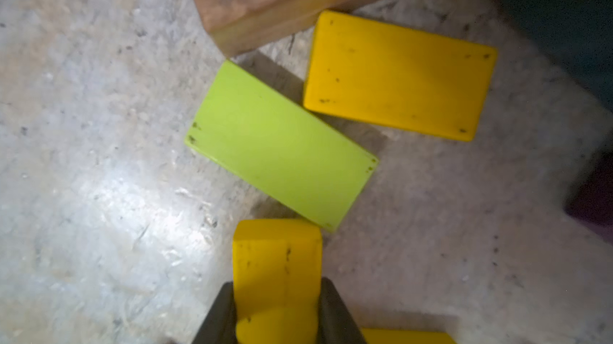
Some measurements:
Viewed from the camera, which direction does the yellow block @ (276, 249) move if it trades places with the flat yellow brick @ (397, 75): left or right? Right
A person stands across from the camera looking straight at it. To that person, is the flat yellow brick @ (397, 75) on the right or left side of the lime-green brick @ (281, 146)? Left
